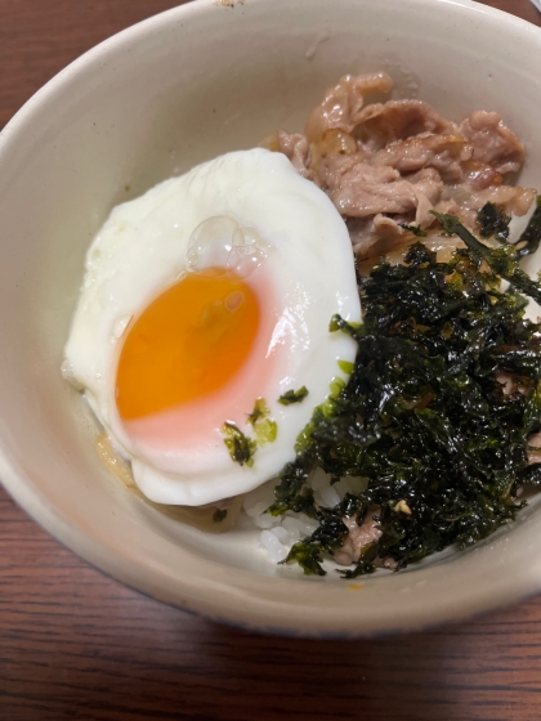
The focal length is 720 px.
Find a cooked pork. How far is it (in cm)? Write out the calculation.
Location: (402, 162)
Opposite edges: (265, 142), (533, 191)
Size in the image = √((533 - 265)² + (191 - 142)²) = 272 px
Real size ≈ 7.5 cm
Distance from the camera = focal length × real size / size in the image = 720 × 7.5 / 272 = 19.9 cm
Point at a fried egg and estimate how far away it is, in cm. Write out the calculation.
Location: (213, 323)
Opposite edges: (159, 501), (267, 151)
Size in the image = √((267 - 159)² + (501 - 151)²) = 366 px
Real size ≈ 9.0 cm
Distance from the camera = focal length × real size / size in the image = 720 × 9.0 / 366 = 17.7 cm
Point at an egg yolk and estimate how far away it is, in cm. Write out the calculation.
Location: (186, 344)
Opposite edges: (119, 410), (247, 285)
Size in the image = √((247 - 119)² + (410 - 285)²) = 179 px
Real size ≈ 4.4 cm
Distance from the camera = focal length × real size / size in the image = 720 × 4.4 / 179 = 17.7 cm
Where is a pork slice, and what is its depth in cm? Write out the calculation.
Location: (376, 188)
Opposite edges: (322, 178), (438, 196)
Size in the image = √((438 - 322)² + (196 - 178)²) = 117 px
Real size ≈ 3.1 cm
Distance from the camera = focal length × real size / size in the image = 720 × 3.1 / 117 = 19.1 cm
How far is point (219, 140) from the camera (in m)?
0.223
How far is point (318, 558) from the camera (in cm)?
17.3
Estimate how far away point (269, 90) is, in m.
0.214
